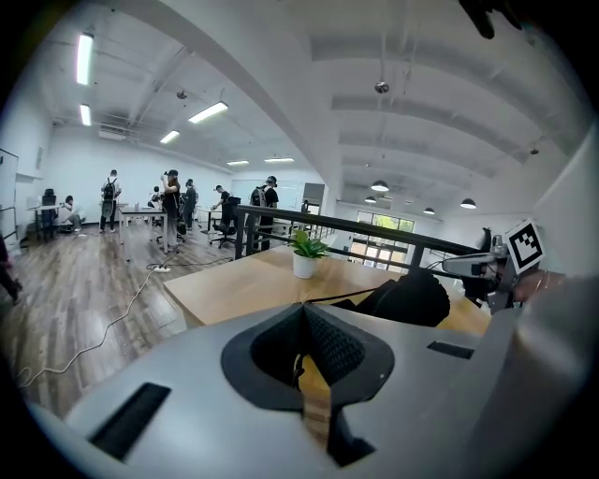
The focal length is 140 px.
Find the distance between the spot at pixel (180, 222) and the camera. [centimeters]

232.9 cm

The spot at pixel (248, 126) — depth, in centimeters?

333.3 cm

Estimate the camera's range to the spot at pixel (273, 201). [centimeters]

241.2 cm

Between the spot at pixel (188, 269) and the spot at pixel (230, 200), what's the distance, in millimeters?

1630 mm

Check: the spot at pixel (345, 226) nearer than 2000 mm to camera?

yes

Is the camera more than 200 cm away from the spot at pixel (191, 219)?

yes

